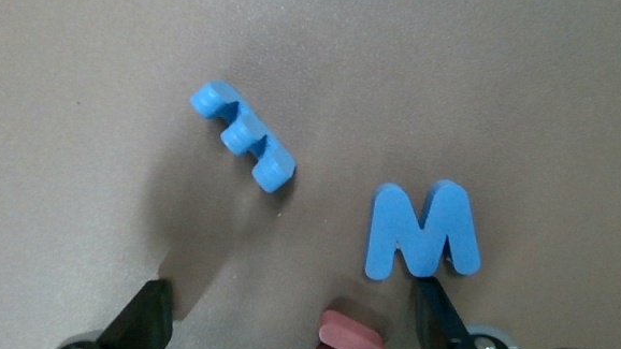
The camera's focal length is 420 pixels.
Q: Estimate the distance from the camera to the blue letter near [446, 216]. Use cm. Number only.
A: 13.6
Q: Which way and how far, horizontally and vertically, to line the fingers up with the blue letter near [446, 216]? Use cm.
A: right: 5.1, up: 3.5
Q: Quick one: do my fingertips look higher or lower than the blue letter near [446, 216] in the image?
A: lower
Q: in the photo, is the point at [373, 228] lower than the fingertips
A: no
